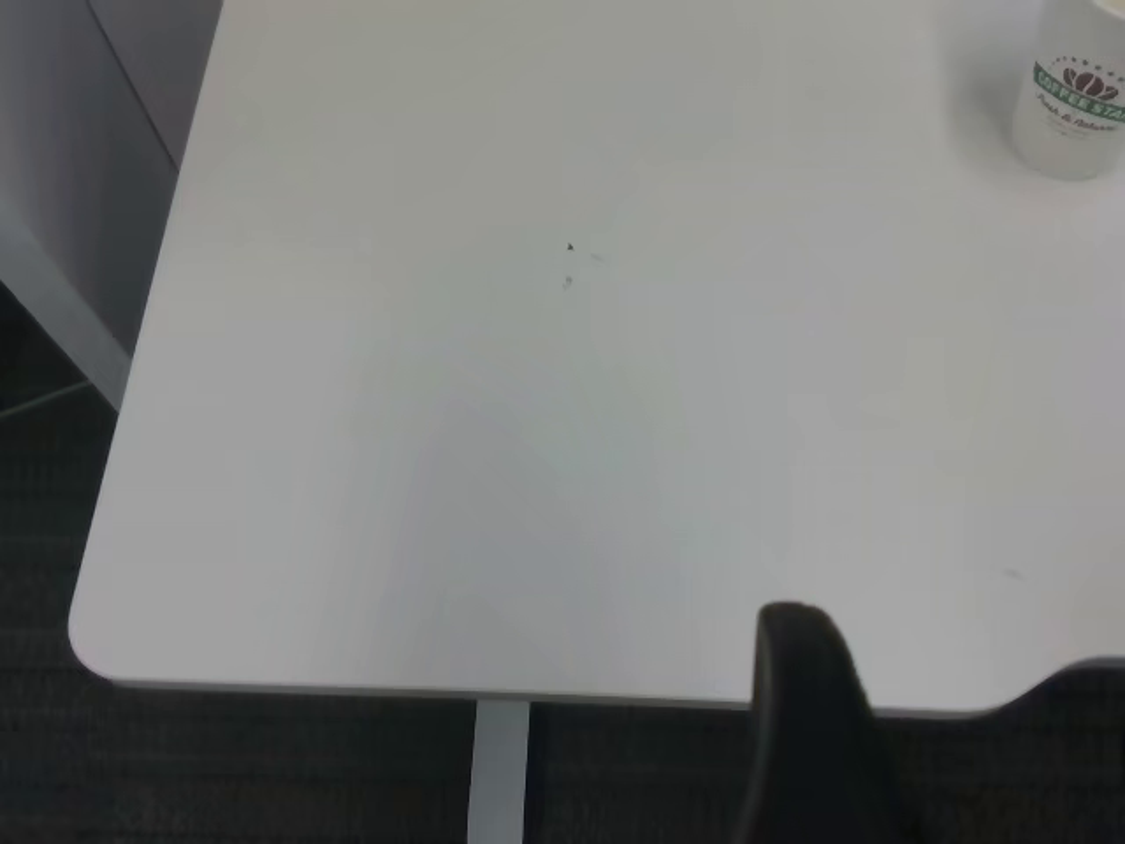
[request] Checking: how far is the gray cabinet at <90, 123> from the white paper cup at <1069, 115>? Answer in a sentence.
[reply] In the real scene, the gray cabinet at <90, 123> and the white paper cup at <1069, 115> are separated by 0.682m, point to point.
